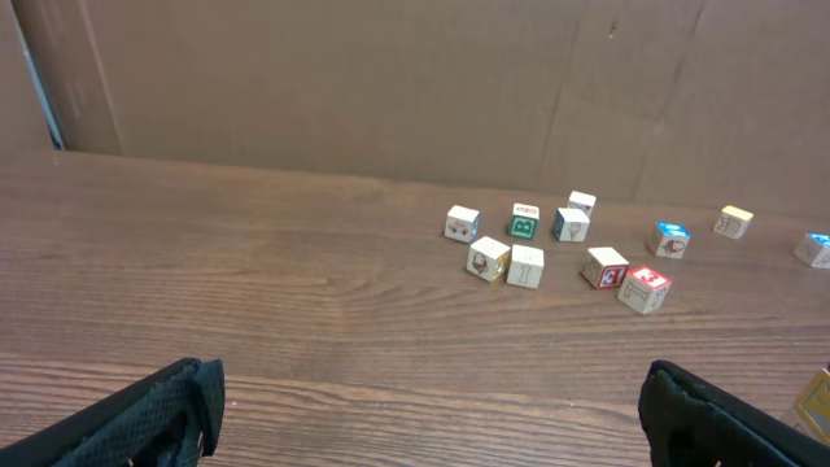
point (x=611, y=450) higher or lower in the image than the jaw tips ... Lower
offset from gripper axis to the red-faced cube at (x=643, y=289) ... Right by 21.1 centimetres, then down by 14.5 centimetres
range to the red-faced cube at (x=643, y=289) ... 38.9 centimetres
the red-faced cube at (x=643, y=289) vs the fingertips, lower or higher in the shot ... Higher
